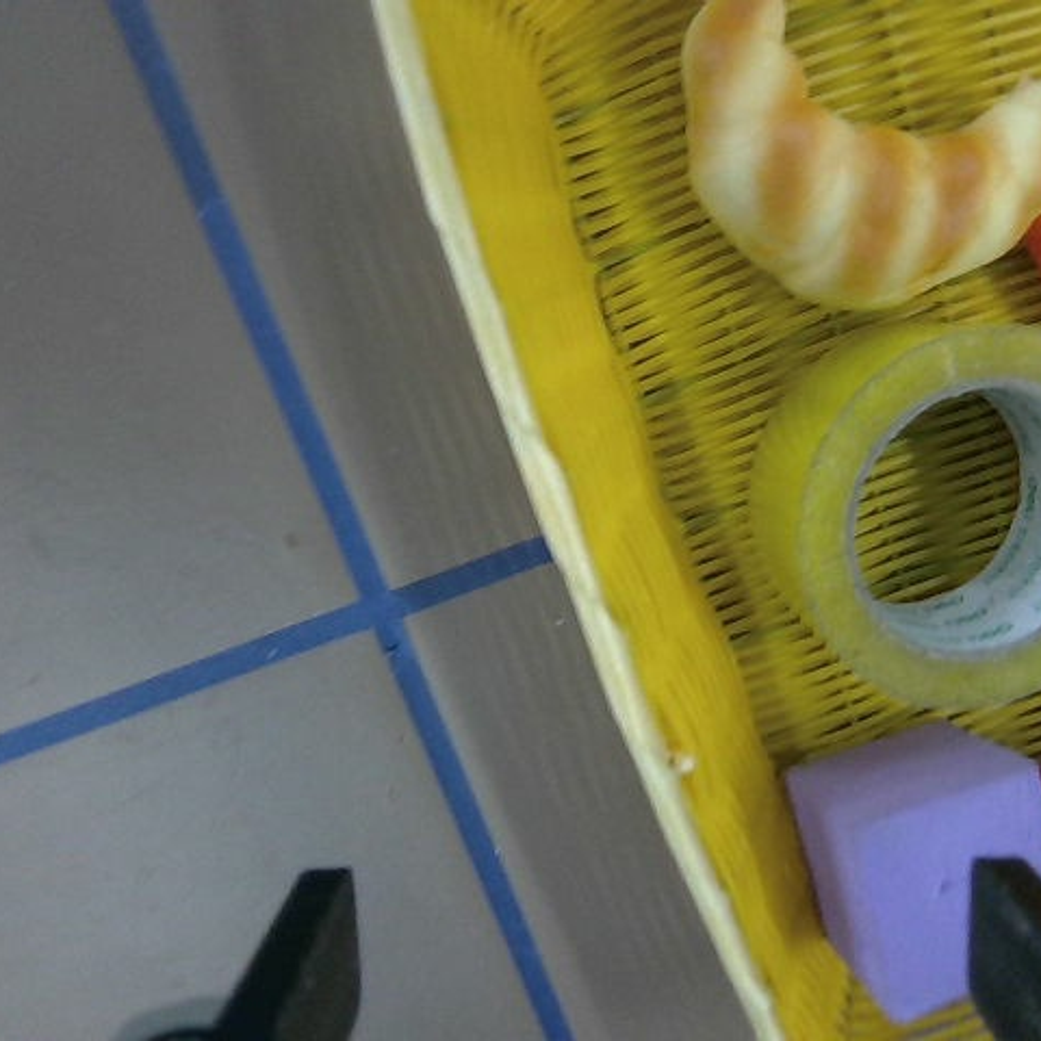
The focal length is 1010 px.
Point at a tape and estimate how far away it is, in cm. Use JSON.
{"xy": [990, 640], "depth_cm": 30.3}
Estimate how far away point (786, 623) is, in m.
0.346
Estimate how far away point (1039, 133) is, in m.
0.279
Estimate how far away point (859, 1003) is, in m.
0.341
